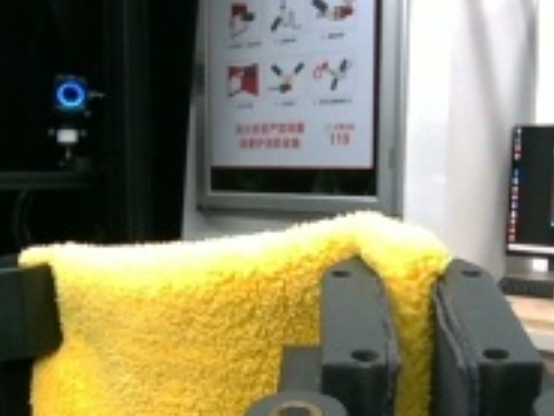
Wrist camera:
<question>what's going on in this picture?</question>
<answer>a fuzzy yellow towel is held between dark gripper fingers, with a framed poster, a device with a glowing blue ring and part of a screen in the background.</answer>
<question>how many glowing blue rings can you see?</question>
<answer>just one</answer>
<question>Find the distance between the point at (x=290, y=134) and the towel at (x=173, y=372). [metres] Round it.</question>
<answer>1.6 meters</answer>
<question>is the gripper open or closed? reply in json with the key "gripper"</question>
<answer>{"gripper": "closed"}</answer>
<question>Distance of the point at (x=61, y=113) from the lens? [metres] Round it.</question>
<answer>1.6 meters</answer>
